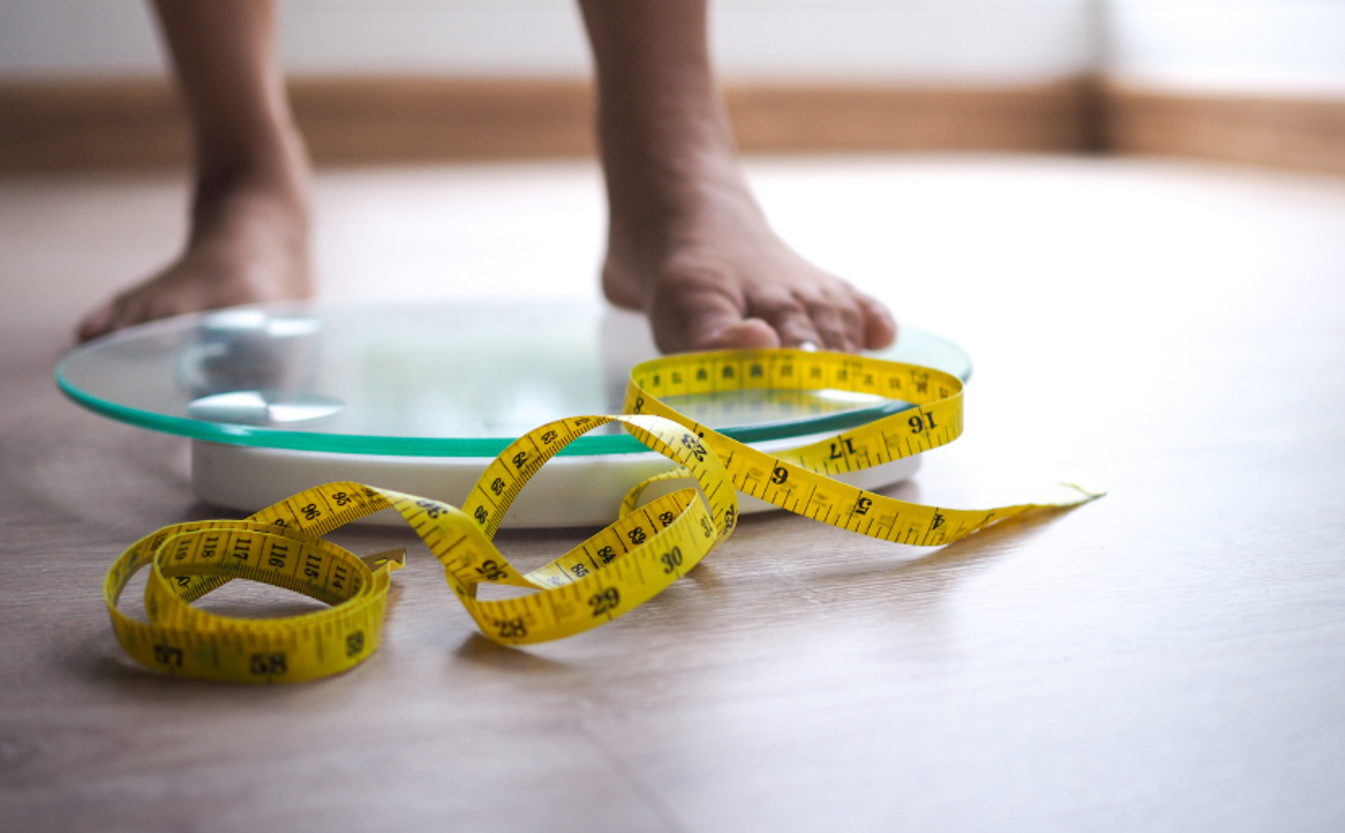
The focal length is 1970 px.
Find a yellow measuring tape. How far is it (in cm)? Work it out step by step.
Pixel: (566, 577)
Edge pixels: (112, 626), (1093, 496)
Apparent size = √((1093 - 112)² + (626 - 496)²) = 990 px
Physical size ≈ 27.1 cm
Distance from the camera = focal length × physical size / apparent size = 1970 × 27.1 / 990 = 53.9 cm
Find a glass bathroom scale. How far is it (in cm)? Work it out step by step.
Pixel: (433, 397)
Edge pixels: (64, 391), (964, 378)
Apparent size = √((964 - 64)² + (391 - 378)²) = 900 px
Physical size ≈ 29.3 cm
Distance from the camera = focal length × physical size / apparent size = 1970 × 29.3 / 900 = 64.1 cm
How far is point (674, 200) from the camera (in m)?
0.75
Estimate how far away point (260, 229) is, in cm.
90.9
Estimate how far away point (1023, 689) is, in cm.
47.9
